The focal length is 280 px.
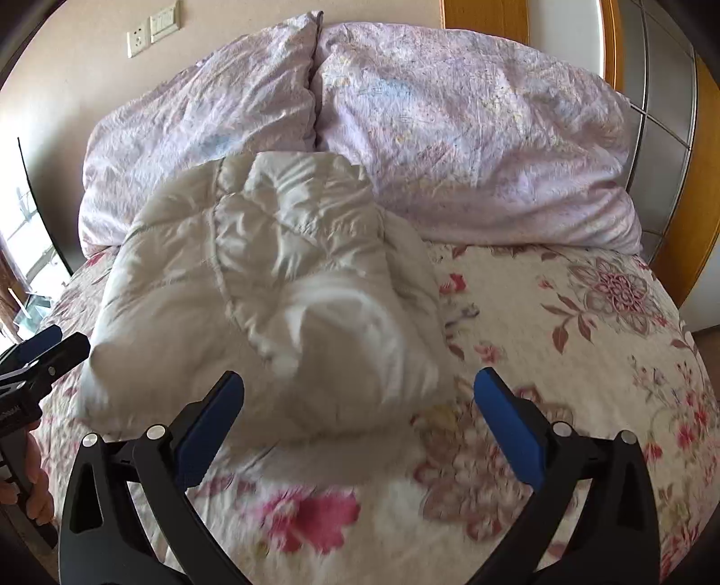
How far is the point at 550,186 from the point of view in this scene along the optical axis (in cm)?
28.5

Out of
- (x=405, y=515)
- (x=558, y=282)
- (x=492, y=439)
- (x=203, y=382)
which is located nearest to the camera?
(x=203, y=382)

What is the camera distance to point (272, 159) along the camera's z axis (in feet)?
0.742

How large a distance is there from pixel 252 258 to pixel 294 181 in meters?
0.082

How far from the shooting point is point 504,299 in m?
0.265

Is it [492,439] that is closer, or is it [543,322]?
[492,439]

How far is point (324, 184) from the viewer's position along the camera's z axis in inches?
7.93

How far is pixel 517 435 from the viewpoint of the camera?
7.0cm

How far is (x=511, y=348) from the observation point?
0.221 metres

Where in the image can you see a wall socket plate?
(152, 33)

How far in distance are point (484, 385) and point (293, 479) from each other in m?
0.128

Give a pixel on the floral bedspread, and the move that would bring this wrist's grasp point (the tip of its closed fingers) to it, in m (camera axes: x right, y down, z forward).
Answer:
[585, 341], offset (0.232, 0.014, 0.083)

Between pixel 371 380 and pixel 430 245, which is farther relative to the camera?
pixel 430 245

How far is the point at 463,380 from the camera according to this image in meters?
0.204

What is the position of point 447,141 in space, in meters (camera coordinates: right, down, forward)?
(0.109, -0.186, 0.294)

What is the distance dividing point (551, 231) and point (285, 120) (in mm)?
393

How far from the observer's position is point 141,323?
118 mm

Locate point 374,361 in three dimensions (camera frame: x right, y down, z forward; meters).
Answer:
(0.007, 0.032, 0.126)

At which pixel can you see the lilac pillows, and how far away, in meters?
[450, 134], 0.285 meters

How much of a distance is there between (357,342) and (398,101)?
31.3cm
